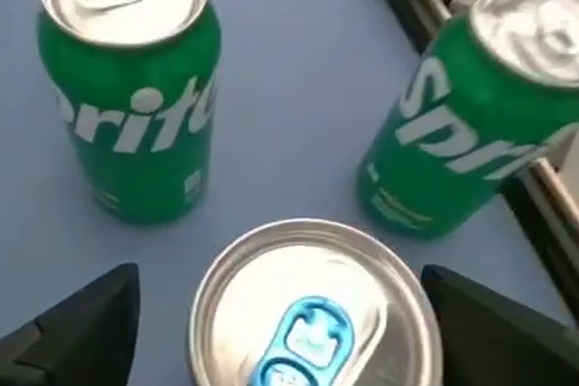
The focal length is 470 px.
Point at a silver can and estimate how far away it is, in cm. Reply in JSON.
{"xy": [314, 341], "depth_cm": 9.2}
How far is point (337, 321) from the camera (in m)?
0.09
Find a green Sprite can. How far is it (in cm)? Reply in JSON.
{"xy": [129, 38], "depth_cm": 14.1}
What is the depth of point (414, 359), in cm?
9.1
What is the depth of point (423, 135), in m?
0.20
